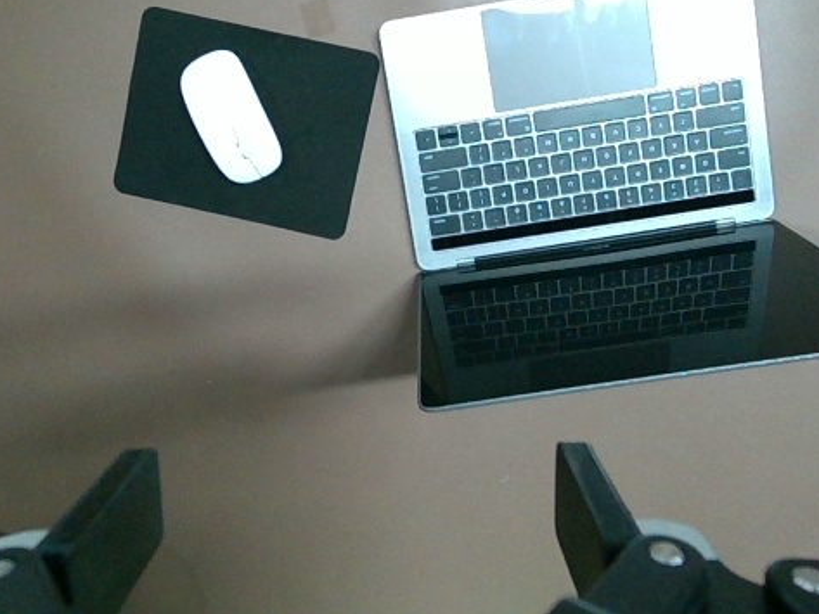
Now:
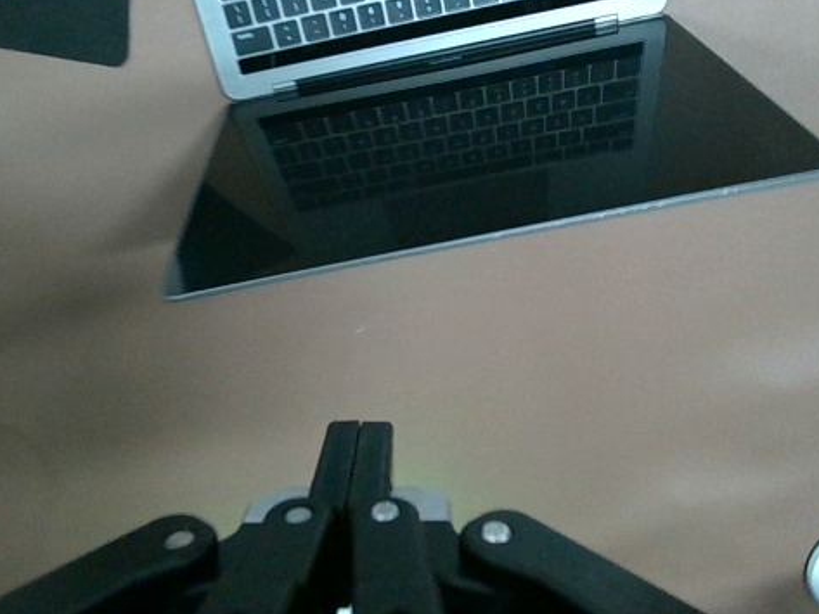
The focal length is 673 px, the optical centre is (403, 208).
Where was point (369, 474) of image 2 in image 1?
on the gripper
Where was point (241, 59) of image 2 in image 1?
[434, 239]
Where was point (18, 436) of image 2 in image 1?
[184, 562]
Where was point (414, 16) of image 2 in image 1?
[573, 212]
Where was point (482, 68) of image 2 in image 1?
[624, 255]
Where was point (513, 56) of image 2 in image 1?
[649, 247]
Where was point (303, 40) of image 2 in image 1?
[484, 226]
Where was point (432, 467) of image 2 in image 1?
out of view
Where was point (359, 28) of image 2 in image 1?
[529, 219]
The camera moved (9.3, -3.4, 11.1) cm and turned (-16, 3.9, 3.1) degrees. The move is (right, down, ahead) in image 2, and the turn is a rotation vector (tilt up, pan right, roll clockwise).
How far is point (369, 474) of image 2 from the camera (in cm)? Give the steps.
In image 1: it moves with the camera, so can't triangulate
Depth by eye: about 13.3 cm
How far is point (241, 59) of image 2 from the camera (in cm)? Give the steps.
In image 1: (434, 239)
Lens distortion: small
Corrected for the turn = (434, 239) rotated by (16, -3.9, -3.1) degrees = (385, 48)
Parallax in x = 385 - 241 = 144 px
Pixels from centre = 385 - 403 = -18 px
Depth = (focal length * move right - pixels from centre * move ahead) / parallax = (673 * 9.3 - (-18) * 11.1) / 144 = (6258.9 - (-199.8)) / 144 = 6458.7 / 144 = 44.9 cm
